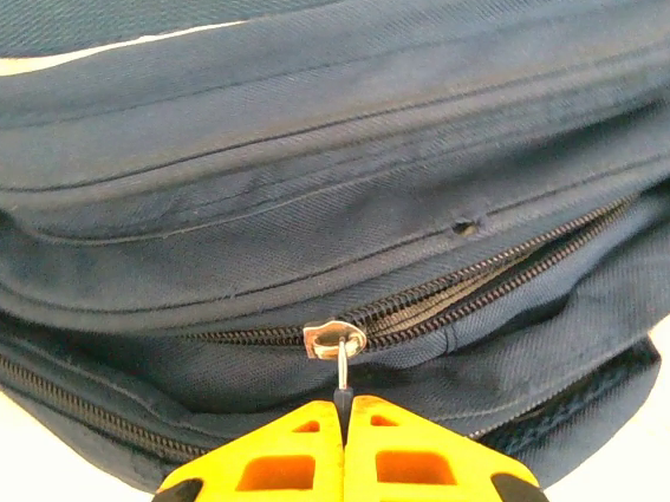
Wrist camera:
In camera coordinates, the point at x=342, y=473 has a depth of 6.4 centimeters.
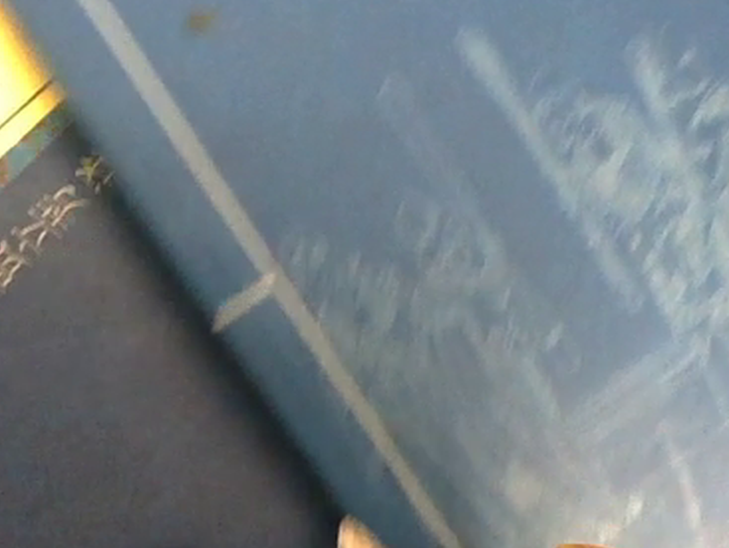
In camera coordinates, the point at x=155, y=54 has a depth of 8.9 centimeters.
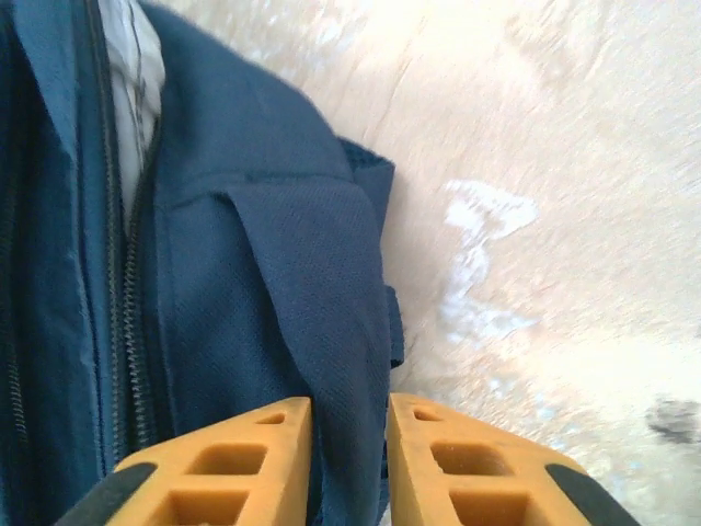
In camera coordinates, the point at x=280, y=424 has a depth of 7.7 centimeters.
